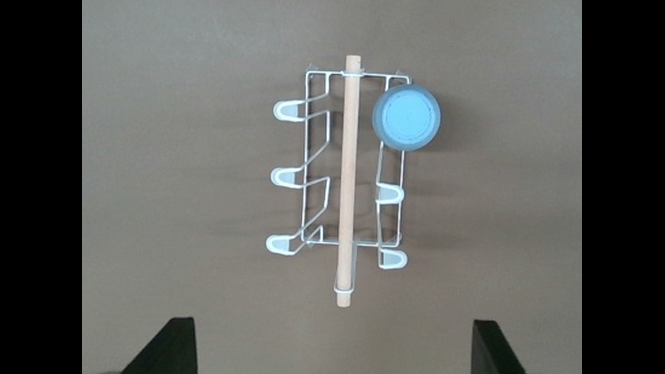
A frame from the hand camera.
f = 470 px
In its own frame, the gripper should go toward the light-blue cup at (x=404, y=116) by 0.050 m to the right and 0.089 m up.
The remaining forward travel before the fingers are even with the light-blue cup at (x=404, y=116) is 0.298 m.
